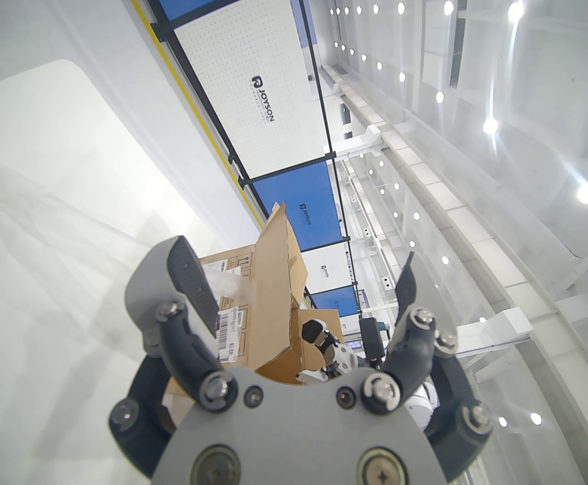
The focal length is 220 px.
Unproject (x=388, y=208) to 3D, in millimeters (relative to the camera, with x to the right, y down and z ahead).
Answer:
(2984, -1134, 7352)

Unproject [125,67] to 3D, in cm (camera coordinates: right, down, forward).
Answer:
(-105.3, -105.7, 122.6)

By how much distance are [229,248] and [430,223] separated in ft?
17.52

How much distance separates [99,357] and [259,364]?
20.4 cm

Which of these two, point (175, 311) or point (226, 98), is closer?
point (175, 311)

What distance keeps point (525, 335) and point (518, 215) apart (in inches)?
85.03

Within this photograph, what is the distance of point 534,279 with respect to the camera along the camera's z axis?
3.69 meters

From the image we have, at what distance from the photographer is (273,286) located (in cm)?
30.4

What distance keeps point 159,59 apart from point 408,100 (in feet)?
20.20

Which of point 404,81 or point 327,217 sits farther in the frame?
point 404,81

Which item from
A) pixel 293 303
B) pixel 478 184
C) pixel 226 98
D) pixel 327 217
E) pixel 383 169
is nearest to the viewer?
pixel 293 303

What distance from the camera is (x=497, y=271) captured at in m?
4.03

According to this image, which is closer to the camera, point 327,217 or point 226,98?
point 226,98

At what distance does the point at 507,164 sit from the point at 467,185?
1.03 meters

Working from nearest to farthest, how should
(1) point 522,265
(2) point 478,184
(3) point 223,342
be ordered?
(3) point 223,342 → (1) point 522,265 → (2) point 478,184

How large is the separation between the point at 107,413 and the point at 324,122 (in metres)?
2.50

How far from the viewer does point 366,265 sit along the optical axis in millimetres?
6552

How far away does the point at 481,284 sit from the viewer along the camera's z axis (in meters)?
4.44

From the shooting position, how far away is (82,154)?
295 millimetres

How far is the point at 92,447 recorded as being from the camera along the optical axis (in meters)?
0.22

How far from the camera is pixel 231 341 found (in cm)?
32.2

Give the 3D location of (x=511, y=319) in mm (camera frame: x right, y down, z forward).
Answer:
(3642, 1333, 3554)

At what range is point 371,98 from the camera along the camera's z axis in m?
7.02
